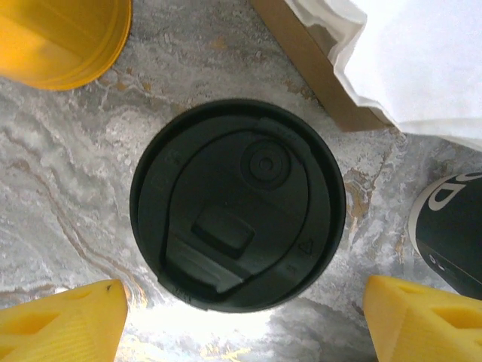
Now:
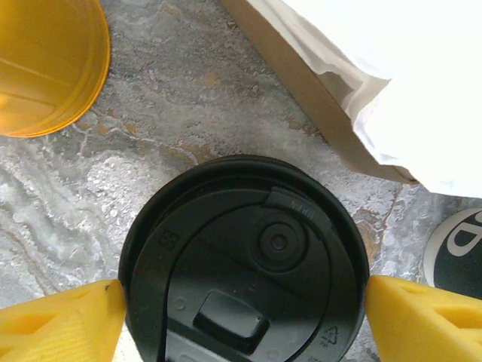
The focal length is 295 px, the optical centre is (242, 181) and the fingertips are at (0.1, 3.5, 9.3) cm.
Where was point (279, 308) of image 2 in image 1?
[264, 220]
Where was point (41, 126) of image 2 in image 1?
[69, 78]
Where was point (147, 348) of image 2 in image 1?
[149, 250]
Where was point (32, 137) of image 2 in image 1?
[60, 91]
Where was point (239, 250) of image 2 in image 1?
[232, 171]
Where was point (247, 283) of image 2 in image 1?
[237, 198]
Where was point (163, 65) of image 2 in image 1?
[177, 30]
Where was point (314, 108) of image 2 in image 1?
[310, 71]
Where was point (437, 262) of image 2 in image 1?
[419, 219]
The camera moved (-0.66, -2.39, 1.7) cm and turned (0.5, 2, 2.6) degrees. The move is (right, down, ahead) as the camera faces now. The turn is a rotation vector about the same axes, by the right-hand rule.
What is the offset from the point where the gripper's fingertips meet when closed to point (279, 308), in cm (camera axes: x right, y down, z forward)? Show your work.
Match in image 1: (264, 220)
Lens distortion: small
With the camera's turn undone = (264, 220) rotated by (-0.5, -2, -2.6) degrees = (255, 222)
Disparity in y = 222 - 308 = -86 px
Pixels from centre = 222 - 181 = 41 px
Depth = (focal length * move down - pixels from centre * move ahead) / disparity = (295 * (-2.39) - 41 * 1.7) / (-86) = (-705.05 - 69.7) / (-86) = -774.75 / (-86) = 9.0 cm
Right of the camera = (x - centre x) * depth / focal length = (279 - 242) * 9.0 / 295 = 1.1 cm
Down from the camera = (y - centre y) * depth / focal length = (308 - 181) * 9.0 / 295 = 3.9 cm
From the fingertips = (right, down, depth) - fingertips = (1.1, 3.9, 9.0) - (0.1, 3.5, 9.3) = (1.0, 0.4, -0.3) cm
Between the fingers? yes
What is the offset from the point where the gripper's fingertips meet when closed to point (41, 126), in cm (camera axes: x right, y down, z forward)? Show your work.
Match in image 1: (69, 78)
Lens distortion: small
With the camera's turn undone = (69, 78) rotated by (-0.5, -2, -2.6) degrees = (51, 87)
Disparity in y = 87 - 126 = -39 px
Pixels from centre = 87 - 181 = -94 px
Depth = (focal length * move down - pixels from centre * move ahead) / disparity = (295 * (-2.39) - (-94) * 1.7) / (-39) = (-705.05 - (-159.8)) / (-39) = -545.25 / (-39) = 14.0 cm
Right of the camera = (x - centre x) * depth / focal length = (41 - 242) * 14.0 / 295 = -9.5 cm
Down from the camera = (y - centre y) * depth / focal length = (126 - 181) * 14.0 / 295 = -2.6 cm
From the fingertips = (right, down, depth) - fingertips = (-9.5, -2.6, 14.0) - (0.1, 3.5, 9.3) = (-9.6, -6.1, 4.7) cm
Between the fingers? no
